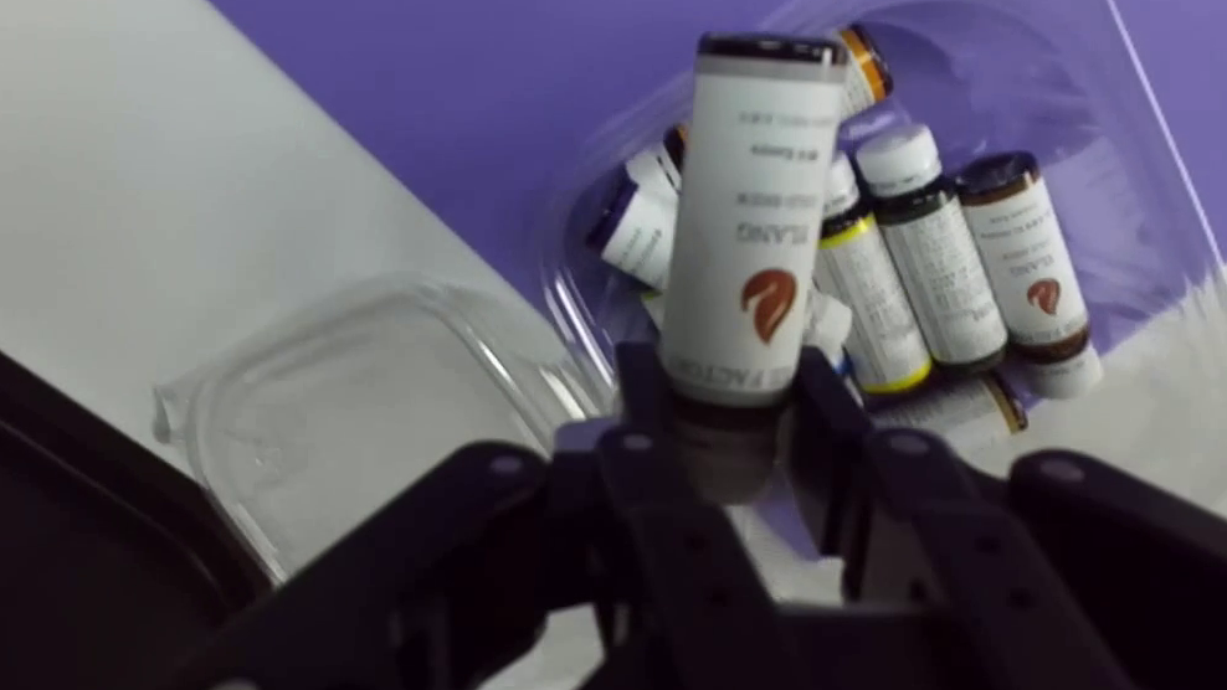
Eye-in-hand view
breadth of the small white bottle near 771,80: 2.3 cm.
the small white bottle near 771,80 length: 6.1 cm.
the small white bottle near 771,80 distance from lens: 14.1 cm.
